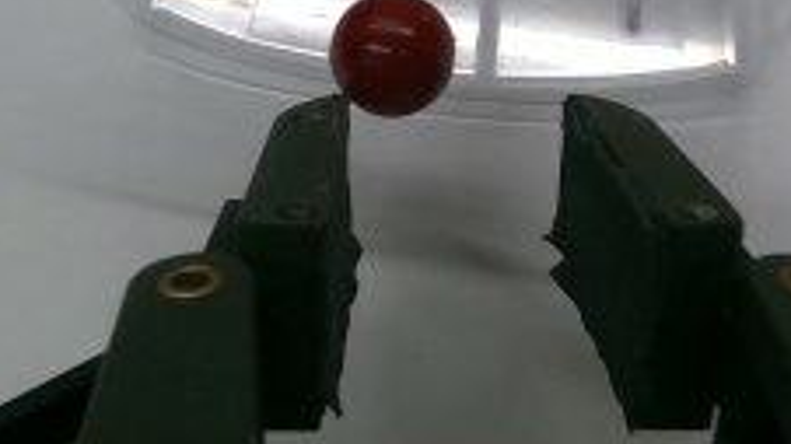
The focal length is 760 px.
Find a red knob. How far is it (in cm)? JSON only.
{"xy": [390, 54], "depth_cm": 10.0}
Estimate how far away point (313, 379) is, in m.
0.07
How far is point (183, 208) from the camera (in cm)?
13.2
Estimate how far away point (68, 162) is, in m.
0.14
